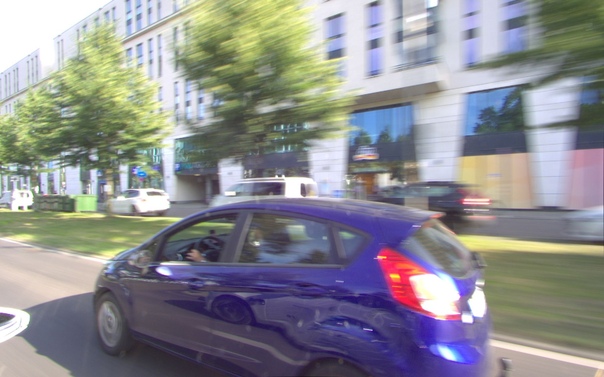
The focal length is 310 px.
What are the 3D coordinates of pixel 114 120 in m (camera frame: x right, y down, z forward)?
(-9.01, -3.40, 14.84)

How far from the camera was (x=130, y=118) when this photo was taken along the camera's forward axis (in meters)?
14.5

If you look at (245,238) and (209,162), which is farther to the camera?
(209,162)

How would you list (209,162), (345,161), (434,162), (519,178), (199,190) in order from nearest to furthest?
(209,162)
(519,178)
(434,162)
(345,161)
(199,190)

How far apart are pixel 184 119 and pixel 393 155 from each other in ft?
49.6

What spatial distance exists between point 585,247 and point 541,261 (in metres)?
2.44

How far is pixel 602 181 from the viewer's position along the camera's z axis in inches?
618

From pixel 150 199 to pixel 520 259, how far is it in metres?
17.9

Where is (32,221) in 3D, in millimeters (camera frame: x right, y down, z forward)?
(-13411, 1307, 15351)

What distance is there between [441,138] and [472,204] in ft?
39.5

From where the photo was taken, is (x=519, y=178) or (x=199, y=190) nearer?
(x=519, y=178)

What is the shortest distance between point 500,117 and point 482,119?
0.92m

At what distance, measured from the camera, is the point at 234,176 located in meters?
29.2

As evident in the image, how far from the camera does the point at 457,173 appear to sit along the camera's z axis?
1918 centimetres

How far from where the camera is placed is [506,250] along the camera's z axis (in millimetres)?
6769

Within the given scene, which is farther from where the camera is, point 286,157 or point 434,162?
point 286,157

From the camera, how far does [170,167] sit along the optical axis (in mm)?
34400

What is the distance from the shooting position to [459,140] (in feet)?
62.3

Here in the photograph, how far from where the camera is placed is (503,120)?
1789cm

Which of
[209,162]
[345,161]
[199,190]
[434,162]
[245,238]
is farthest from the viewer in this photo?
[199,190]

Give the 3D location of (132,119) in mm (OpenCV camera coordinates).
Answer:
(-8241, -3508, 15021)

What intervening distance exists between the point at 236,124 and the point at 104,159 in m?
9.21

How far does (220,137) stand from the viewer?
8.82 m
